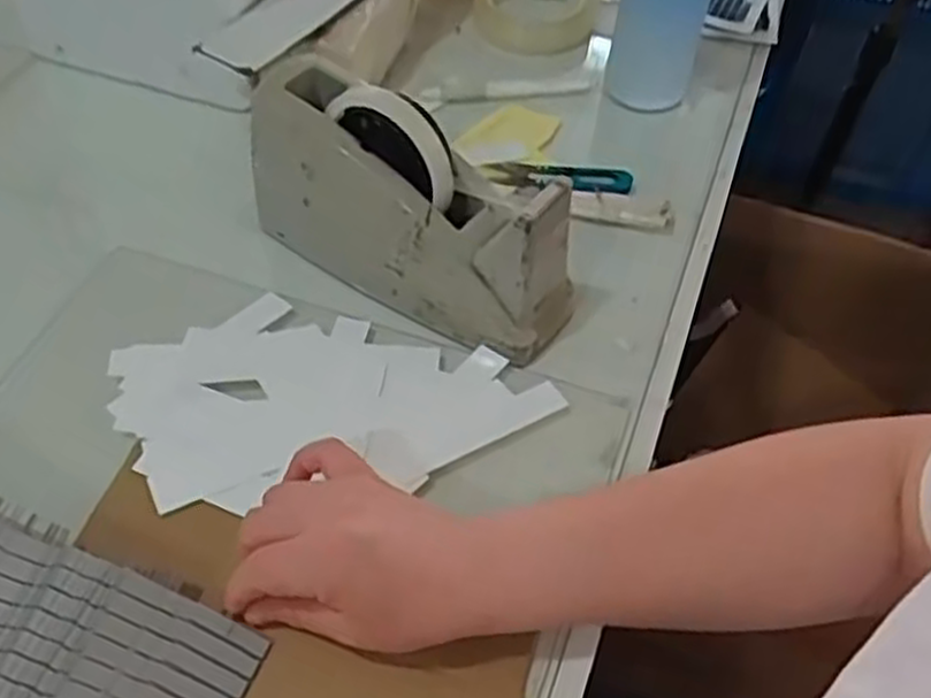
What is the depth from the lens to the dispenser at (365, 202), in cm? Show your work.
Edge pixels: (251, 128), (573, 295)
Real size across the view ≈ 22.0 cm
Apparent size = √((573 - 251)² + (295 - 128)²) = 363 px
Focal length ≈ 870 px
Depth = focal length × real size / apparent size = 870 × 22.0 / 363 = 52.7 cm
